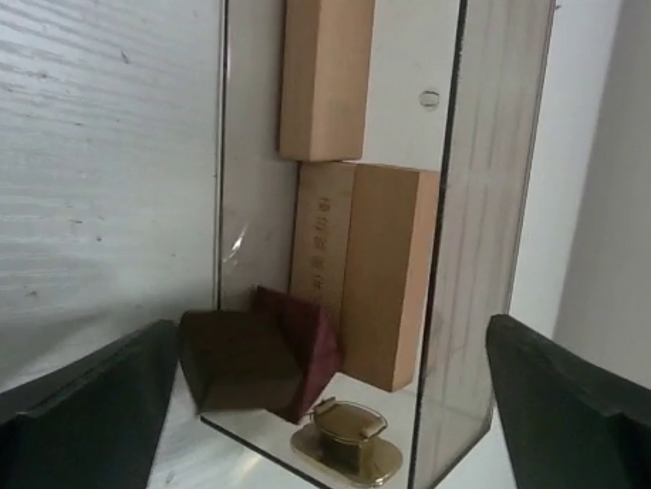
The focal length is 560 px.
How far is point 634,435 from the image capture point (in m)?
0.070

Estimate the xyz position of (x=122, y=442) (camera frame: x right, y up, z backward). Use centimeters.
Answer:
(-4.1, -4.0, -11.4)

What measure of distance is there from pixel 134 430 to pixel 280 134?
10.9 cm

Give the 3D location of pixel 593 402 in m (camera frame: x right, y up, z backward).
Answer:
(0.042, -0.025, -0.084)

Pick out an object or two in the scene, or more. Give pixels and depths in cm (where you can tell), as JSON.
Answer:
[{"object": "brass latch", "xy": [348, 442], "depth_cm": 18.6}, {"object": "clear box", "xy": [491, 125]}]

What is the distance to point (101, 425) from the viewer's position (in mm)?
105

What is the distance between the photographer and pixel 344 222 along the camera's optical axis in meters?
0.197

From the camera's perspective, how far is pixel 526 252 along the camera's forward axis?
42.9 centimetres

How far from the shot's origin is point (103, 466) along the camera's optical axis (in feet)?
0.347

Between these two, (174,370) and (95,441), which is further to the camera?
(174,370)

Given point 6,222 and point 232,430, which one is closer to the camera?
point 6,222

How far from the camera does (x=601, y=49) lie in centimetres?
47.5

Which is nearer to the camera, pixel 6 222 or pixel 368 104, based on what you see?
pixel 6 222

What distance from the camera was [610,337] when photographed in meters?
0.551

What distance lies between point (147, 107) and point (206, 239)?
0.147 ft

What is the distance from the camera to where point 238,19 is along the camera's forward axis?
0.171 m

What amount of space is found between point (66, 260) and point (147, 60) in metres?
0.056
